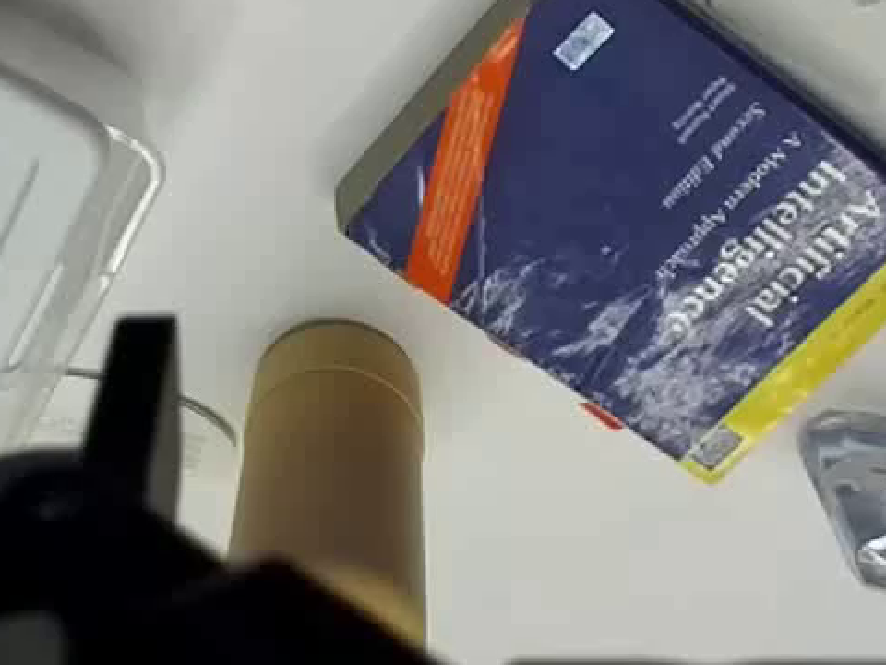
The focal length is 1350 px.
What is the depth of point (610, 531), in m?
0.782
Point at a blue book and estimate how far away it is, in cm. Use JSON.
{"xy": [615, 194], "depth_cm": 64.4}
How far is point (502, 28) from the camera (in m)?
0.614
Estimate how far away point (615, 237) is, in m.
0.654
